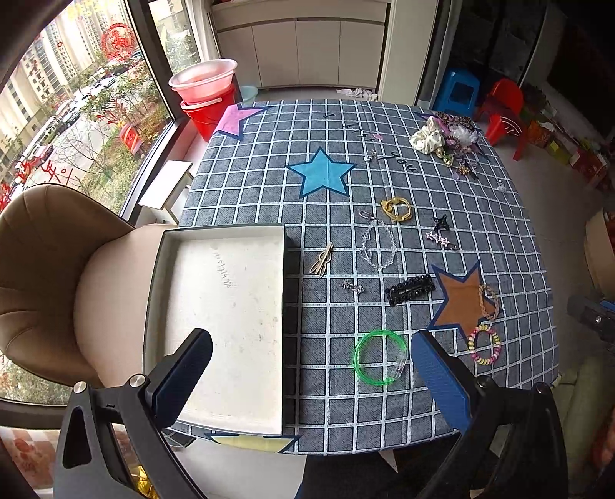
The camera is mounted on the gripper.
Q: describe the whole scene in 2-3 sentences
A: A table covered in a dark checked cloth stands beside a large window, with a tan chair on the left and an empty white tray on the near left part of the table. Colored stars, bracelets and small accessories are spread over the cloth, with a pile of them at the far right corner. Two black gripper arms reach in from the bottom, and red and blue plastic stools are on the floor behind.
Q: Where along the depth axis is pixel (369, 63), counting from the camera, in mm?
A: 1196 mm
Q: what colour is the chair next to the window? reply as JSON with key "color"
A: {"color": "tan"}
Q: Find the depth of the empty white tray @ (227, 245). Give it in mm.
A: 360 mm
Q: Of pixel (125, 257) and the black beaded clip @ (409, 288), is the latter farther from the camera? Yes or no?
A: no
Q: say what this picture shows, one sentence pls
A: A robot's view of a table with a dark checked cloth, holding an empty white tray, star shapes and scattered bracelets and hair accessories, with two gripper arms at the bottom.
Q: Which is further into the scene, pixel (264, 149) or pixel (144, 159)?
A: pixel (144, 159)
